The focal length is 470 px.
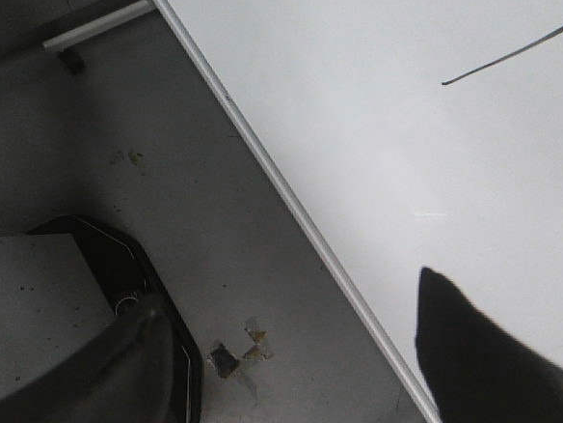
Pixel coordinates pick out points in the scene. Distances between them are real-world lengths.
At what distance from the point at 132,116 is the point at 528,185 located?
1069 mm

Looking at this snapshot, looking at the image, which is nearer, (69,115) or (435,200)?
(435,200)

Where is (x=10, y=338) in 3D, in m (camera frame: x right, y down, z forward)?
(-0.334, 0.156, 0.601)

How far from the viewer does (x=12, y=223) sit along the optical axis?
1116mm

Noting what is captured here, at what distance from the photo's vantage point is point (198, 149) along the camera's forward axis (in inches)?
47.87

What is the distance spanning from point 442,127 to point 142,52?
108.7cm

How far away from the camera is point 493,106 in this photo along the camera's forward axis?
1.103 feet

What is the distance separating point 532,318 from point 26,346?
58.3 centimetres

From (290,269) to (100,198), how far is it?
49.1cm

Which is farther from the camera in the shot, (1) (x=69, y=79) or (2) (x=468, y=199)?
(1) (x=69, y=79)

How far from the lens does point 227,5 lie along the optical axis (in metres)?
0.475

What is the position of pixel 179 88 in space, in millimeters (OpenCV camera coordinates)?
(-268, -324, 1250)

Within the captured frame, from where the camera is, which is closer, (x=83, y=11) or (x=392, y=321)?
(x=392, y=321)

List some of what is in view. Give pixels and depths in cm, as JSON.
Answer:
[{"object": "black-rimmed grey box", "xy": [40, 295], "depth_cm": 71.4}, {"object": "metal bar", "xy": [98, 25], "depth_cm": 121.8}]

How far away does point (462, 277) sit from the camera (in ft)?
1.289

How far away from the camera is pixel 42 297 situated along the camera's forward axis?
716 millimetres

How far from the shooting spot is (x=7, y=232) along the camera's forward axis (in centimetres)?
111.0

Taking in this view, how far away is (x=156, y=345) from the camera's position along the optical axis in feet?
0.336
